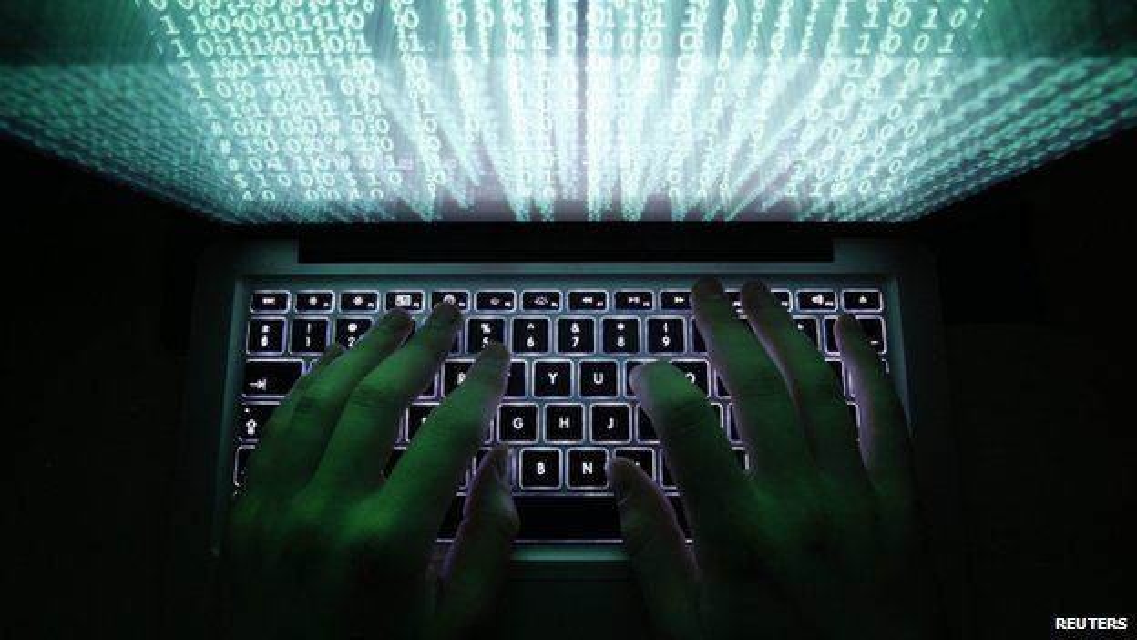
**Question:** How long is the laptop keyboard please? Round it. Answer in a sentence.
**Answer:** In the real world, the longest dimension of the laptop keyboard is about 11 inches.

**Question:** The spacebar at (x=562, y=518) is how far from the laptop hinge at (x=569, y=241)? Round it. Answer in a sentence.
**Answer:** The estimated distance from the spacebar at (x=562, y=518) to the laptop hinge at (x=569, y=241) is 5 inches.

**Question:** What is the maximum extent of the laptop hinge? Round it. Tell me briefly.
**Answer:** Lengthwise, the laptop hinge comes in at around 9 inches.

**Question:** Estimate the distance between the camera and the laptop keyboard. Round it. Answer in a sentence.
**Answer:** The distance between the lens and the laptop keyboard is 11 inches.

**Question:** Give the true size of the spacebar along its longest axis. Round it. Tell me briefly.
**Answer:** At full length, the spacebar measures close to 4 inches.

